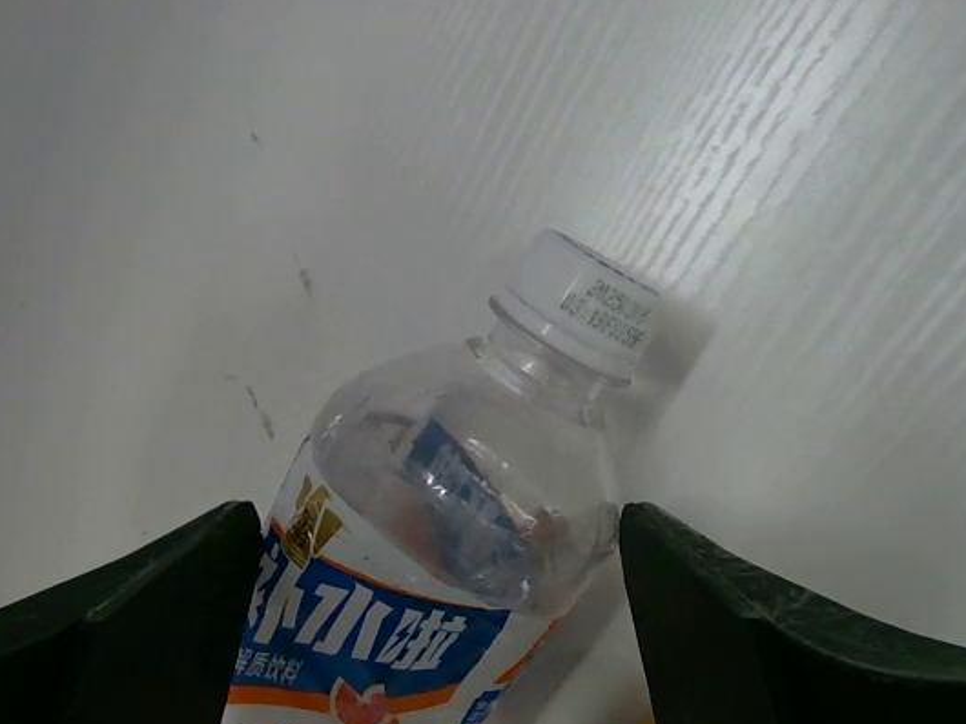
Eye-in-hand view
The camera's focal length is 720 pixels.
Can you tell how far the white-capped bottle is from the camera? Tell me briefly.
Around 13 centimeters.
